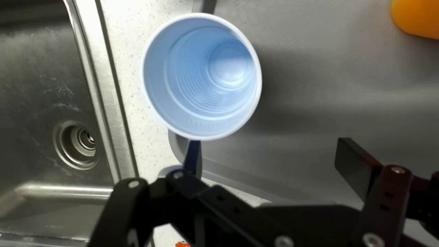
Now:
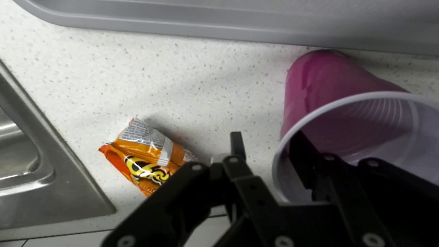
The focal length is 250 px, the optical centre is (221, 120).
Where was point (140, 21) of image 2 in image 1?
[248, 186]
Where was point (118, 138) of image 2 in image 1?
out of view
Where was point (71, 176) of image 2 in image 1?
out of view
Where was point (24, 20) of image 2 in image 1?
[168, 159]
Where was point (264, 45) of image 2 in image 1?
hidden
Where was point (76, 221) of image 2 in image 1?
out of view
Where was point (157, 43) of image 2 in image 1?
[249, 194]
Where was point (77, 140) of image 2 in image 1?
[160, 233]
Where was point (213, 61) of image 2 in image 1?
hidden
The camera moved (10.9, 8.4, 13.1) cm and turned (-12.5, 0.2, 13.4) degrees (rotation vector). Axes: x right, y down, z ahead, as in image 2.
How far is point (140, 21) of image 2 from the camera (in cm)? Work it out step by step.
In image 1: (248, 186)
Lens distortion: small
With the camera's turn undone = (248, 186) rotated by (12.5, -0.2, -13.4) degrees = (254, 123)
Disparity in x = 254 - 140 = 114 px
Pixels from centre = 254 - 221 = 33 px
Depth = (focal length · move right - pixels from centre · move ahead) / disparity = (250 · 10.9 - 33 · 13.1) / 114 = (2725 - 432.3) / 114 = 2292.7 / 114 = 20.1 cm
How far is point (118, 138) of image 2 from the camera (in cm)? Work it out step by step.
In image 1: out of view, so can't triangulate
Depth by eye ≈ 23.2 cm
